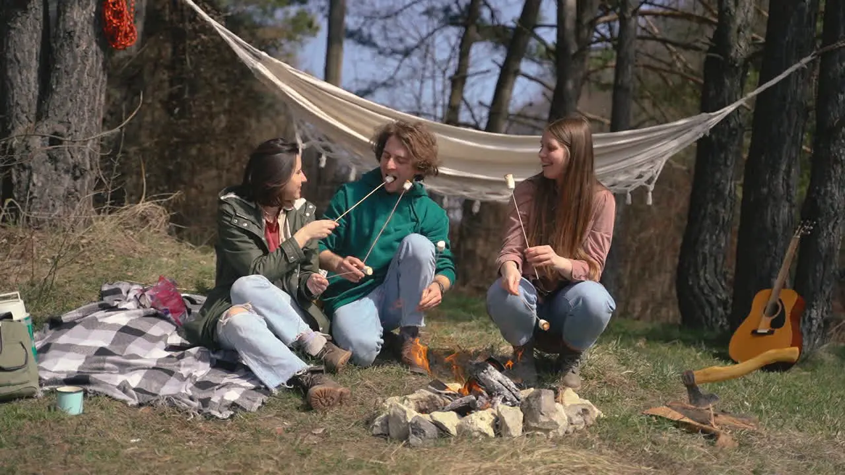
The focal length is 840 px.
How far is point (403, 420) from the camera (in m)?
2.512
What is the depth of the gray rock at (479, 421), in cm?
250.0
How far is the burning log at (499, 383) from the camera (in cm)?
268.6
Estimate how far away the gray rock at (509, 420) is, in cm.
251.2
